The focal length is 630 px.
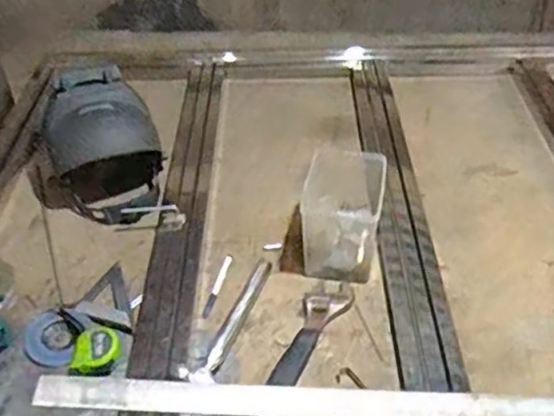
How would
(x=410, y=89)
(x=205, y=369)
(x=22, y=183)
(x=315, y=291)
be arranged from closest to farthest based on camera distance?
(x=205, y=369) < (x=315, y=291) < (x=22, y=183) < (x=410, y=89)

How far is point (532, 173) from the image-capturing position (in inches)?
49.56

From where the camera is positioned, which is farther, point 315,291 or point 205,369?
point 315,291

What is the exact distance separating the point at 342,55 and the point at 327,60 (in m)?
0.05

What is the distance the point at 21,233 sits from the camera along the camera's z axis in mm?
1151

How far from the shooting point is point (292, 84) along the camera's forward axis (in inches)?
60.13

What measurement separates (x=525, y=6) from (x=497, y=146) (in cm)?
116.3

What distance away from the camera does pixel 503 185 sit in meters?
1.24

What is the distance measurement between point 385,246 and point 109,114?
0.57m

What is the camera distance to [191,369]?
34.97 inches

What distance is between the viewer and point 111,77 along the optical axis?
1.21 meters

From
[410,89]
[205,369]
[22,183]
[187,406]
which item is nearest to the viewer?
[187,406]

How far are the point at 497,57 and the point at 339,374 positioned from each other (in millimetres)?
1017

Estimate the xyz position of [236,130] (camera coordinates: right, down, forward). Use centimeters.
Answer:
(-9.0, -17.0, 140.0)

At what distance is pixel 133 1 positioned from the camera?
2354 mm

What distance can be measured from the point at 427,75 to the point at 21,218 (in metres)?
0.99

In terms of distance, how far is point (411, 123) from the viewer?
1.43 meters

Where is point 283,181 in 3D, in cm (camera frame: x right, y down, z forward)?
(1.3, -5.3, 125.5)

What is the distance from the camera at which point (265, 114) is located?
144.6 centimetres

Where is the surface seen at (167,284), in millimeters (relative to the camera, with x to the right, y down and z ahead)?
(-180, 126, 1044)

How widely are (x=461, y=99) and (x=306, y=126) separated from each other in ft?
1.28

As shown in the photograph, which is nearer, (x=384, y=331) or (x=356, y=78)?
(x=384, y=331)

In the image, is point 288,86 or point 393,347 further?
point 288,86
